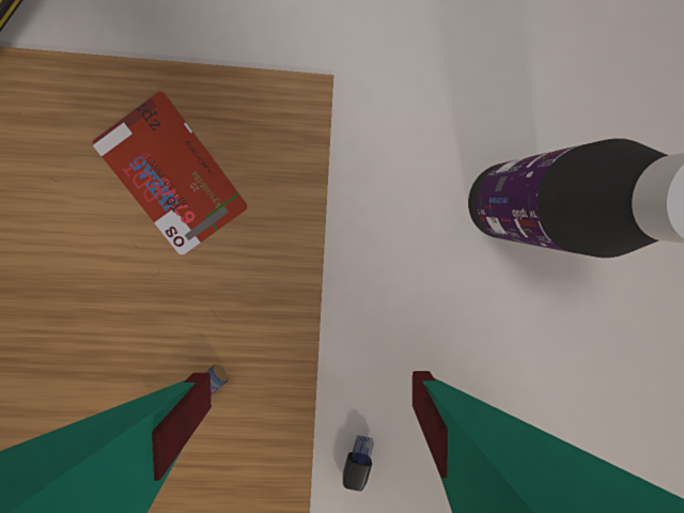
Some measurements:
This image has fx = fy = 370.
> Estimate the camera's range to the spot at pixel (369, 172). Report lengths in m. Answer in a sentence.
The spot at pixel (369, 172) has a depth from the camera of 0.238 m.
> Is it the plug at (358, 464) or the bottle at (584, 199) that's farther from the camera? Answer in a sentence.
Of the plug at (358, 464) and the bottle at (584, 199), the one sitting further away is the plug.
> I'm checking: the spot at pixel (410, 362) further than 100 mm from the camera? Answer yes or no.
Yes
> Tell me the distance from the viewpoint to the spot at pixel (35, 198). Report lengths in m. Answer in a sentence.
The z-distance from the camera to the spot at pixel (35, 198) is 0.227 m.
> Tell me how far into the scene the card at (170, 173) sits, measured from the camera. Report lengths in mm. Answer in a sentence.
In camera coordinates, the card at (170, 173) has a depth of 229 mm.
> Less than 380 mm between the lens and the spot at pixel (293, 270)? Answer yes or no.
Yes
